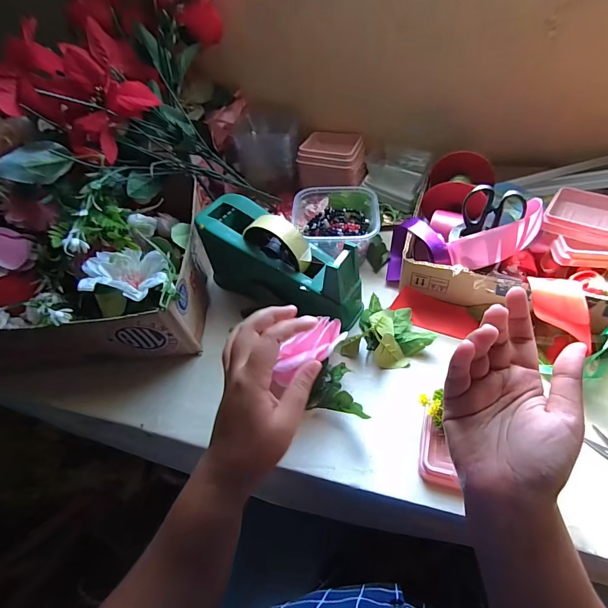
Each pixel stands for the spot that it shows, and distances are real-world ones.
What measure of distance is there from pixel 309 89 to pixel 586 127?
406 millimetres

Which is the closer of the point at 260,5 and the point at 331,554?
the point at 331,554

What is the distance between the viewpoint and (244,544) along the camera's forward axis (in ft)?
1.25

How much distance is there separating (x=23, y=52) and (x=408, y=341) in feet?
1.69

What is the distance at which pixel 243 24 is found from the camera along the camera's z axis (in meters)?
0.56

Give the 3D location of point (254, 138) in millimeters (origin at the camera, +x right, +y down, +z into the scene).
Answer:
(-78, -271, 641)

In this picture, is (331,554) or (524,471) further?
(331,554)

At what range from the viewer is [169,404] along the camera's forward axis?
406mm

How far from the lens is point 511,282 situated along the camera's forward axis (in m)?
0.38

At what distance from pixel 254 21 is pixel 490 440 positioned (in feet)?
2.02

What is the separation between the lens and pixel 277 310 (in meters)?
0.31

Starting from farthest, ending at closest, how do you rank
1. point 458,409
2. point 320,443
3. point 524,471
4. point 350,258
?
point 350,258, point 320,443, point 458,409, point 524,471

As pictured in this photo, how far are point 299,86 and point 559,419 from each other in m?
0.57

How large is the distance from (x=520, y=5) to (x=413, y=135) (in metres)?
0.19

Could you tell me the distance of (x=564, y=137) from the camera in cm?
51.3

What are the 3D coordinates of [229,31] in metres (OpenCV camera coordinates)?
(-0.102, -0.385, 0.572)

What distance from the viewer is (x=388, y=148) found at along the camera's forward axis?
600mm

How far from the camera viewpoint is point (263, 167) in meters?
0.65

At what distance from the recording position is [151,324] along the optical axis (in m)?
0.38

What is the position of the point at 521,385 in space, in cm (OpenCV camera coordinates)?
(15.6, 5.9, 23.2)

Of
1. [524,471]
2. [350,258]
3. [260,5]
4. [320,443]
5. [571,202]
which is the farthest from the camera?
[260,5]

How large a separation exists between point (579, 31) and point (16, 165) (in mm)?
662

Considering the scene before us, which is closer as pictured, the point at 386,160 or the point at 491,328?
the point at 491,328
